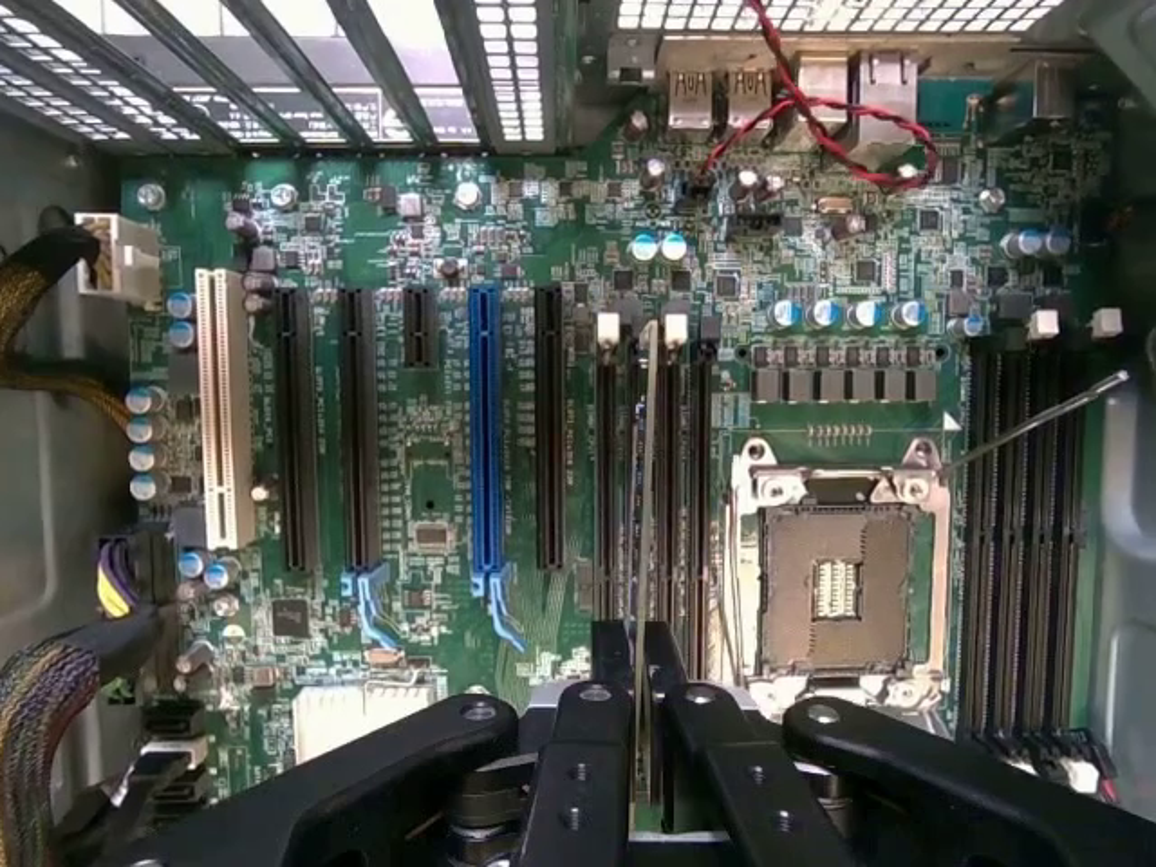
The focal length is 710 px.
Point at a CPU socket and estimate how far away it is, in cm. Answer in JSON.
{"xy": [833, 586], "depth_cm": 23.9}
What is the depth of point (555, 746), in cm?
9.3
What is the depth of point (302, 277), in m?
0.228
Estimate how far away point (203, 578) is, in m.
0.229
